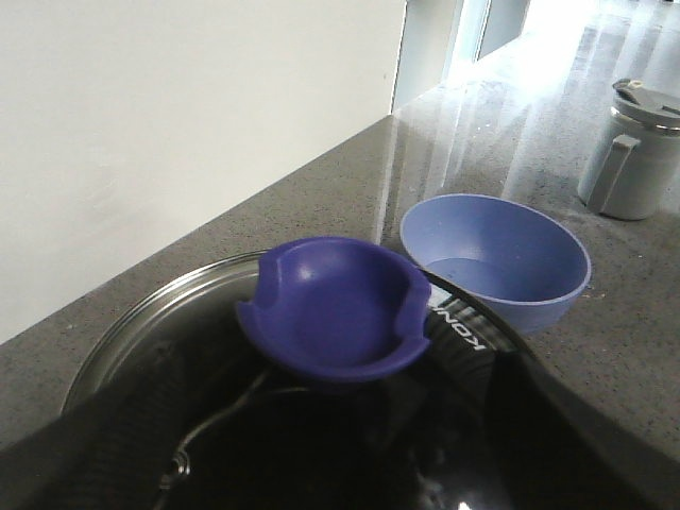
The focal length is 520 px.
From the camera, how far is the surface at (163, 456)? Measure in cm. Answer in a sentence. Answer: The estimated depth of the surface at (163, 456) from the camera is 9.9 cm.
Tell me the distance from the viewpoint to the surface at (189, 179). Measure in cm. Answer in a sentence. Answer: Seen from the camera, the surface at (189, 179) lies at a depth of 46.7 cm.
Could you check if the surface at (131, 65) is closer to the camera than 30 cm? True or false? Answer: False
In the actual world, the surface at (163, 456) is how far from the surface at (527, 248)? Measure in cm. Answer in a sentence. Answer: The direct distance between the surface at (163, 456) and the surface at (527, 248) works out to 42.1 cm.
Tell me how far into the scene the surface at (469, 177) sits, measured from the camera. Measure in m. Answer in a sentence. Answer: From where the picture was taken, the surface at (469, 177) is about 0.646 m away.
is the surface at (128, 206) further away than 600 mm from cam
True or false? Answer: False
